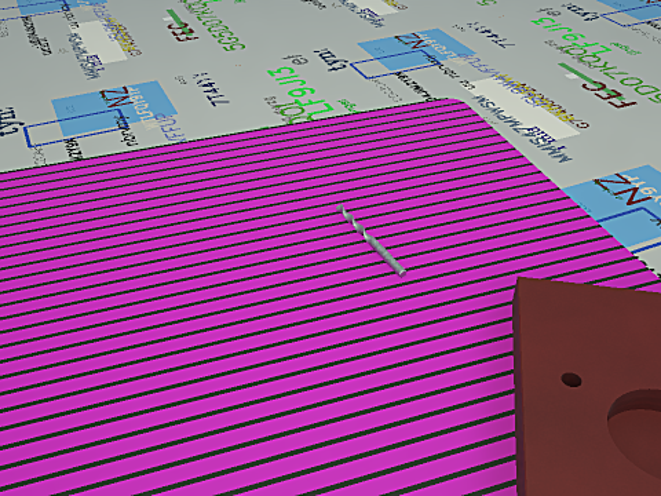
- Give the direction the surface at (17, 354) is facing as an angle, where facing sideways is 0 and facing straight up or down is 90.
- 90°
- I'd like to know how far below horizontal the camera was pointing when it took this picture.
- 38°
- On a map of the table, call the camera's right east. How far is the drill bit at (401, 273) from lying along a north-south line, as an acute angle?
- 28°
